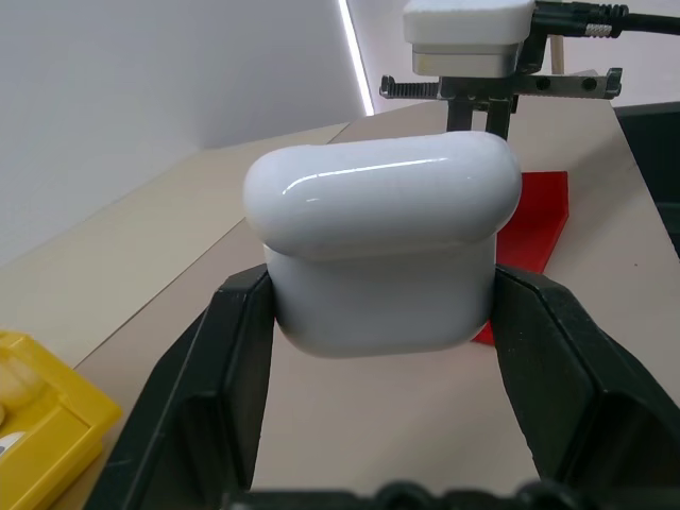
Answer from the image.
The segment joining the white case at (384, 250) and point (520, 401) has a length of 40 mm.
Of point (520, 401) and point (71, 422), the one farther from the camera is point (71, 422).
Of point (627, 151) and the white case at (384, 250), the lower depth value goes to the white case at (384, 250).
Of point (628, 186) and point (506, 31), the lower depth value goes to point (506, 31).
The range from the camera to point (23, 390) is 239 mm.
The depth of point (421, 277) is 86 mm.
